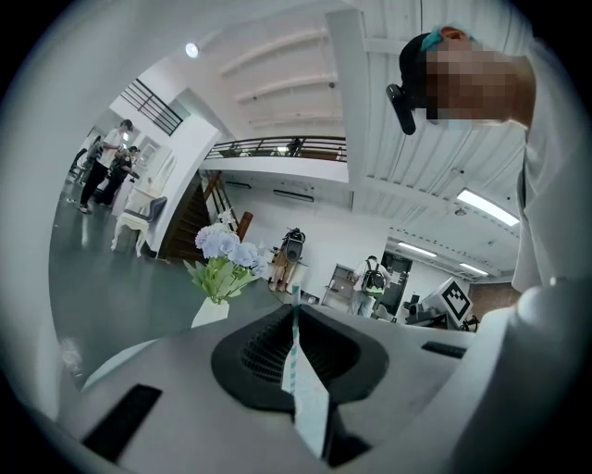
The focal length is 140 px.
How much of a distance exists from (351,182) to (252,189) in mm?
3032

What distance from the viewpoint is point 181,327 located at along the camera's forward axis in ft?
2.613

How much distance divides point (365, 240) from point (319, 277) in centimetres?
138.4

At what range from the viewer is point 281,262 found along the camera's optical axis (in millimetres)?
2767

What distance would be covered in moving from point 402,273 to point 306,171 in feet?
16.406

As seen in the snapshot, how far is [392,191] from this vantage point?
207.1 cm

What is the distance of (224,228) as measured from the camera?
0.897 ft

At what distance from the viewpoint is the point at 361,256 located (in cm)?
301.6

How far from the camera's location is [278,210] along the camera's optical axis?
3.732 metres

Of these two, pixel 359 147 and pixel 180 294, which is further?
pixel 359 147

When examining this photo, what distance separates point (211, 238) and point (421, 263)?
6.407 m

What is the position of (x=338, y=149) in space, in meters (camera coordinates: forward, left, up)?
(2.648, -0.906, 1.885)

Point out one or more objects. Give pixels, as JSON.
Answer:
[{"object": "straw", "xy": [296, 339]}, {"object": "hall", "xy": [112, 166]}]

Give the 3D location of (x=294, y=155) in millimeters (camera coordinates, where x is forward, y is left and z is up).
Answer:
(3062, 28, 1968)

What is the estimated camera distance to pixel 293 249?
2645 mm

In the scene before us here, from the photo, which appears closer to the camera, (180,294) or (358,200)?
(180,294)

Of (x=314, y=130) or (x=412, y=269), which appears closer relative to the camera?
(x=314, y=130)

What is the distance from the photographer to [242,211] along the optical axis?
4.003 meters
